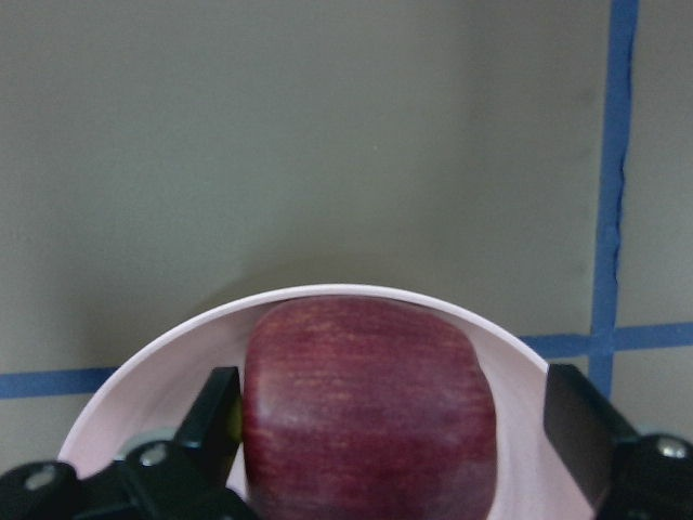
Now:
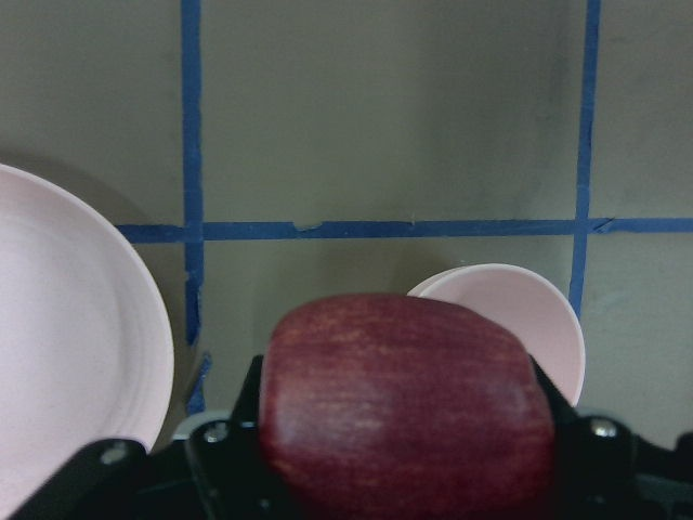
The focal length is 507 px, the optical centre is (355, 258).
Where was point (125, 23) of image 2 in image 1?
[535, 53]
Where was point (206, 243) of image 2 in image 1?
[616, 355]
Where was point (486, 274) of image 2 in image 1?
out of view
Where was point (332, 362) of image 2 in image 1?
moved
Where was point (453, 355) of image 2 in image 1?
moved
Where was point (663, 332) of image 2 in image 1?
out of view
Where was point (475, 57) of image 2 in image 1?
out of view
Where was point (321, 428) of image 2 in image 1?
moved
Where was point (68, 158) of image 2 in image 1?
[450, 254]
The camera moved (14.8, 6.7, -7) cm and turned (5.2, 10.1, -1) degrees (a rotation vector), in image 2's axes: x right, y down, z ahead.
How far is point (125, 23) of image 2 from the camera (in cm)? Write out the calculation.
In image 1: (535, 53)
Lens distortion: small
Corrected for the turn = (535, 53) rotated by (-5.2, -10.1, 1) degrees = (438, 115)
Disparity in x = 438 - 125 = 313 px
Pixels from centre = 438 - 355 = 83 px
Depth = (focal length × move right - pixels from centre × move ahead) / disparity = (507 × 14.8 - 83 × (-7)) / 313 = (7503.6 - (-581)) / 313 = 8084.6 / 313 = 25.8 cm
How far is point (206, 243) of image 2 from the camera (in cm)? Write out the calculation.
In image 1: (616, 355)
Lens distortion: small
Corrected for the turn = (616, 355) rotated by (-5.2, -10.1, 1) degrees = (513, 399)
Disparity in x = 513 - 206 = 307 px
Pixels from centre = 513 - 355 = 158 px
Depth = (focal length × move right - pixels from centre × move ahead) / disparity = (507 × 14.8 - 158 × (-7)) / 307 = (7503.6 - (-1106)) / 307 = 8609.6 / 307 = 28.0 cm
